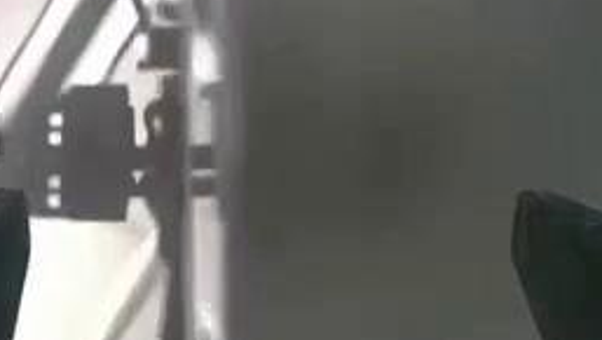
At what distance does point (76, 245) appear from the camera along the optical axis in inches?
7.36

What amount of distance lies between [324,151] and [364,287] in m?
0.036

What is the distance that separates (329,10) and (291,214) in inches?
2.00

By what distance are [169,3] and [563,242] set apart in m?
0.114

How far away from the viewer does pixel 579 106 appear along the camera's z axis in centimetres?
19.2

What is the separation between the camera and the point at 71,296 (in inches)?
7.43

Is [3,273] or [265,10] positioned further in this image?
[265,10]

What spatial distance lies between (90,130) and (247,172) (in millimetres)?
40

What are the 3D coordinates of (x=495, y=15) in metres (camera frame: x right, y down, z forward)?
(0.046, -0.038, 0.187)

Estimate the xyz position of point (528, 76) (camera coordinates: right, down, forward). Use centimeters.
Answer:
(5.4, -2.3, 19.0)

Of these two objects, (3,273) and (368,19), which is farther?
(368,19)

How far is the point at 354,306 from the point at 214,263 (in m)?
0.037

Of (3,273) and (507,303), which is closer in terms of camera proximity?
(3,273)

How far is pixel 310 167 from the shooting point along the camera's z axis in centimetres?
18.9

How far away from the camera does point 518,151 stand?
19.3 cm

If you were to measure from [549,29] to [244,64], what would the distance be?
0.243 feet

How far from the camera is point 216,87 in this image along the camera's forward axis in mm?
184

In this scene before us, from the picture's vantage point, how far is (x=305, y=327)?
196 mm

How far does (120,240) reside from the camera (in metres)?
0.188

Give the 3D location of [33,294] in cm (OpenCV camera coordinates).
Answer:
(-6.7, 3.1, 18.8)

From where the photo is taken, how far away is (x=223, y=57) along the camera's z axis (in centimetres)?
18.3
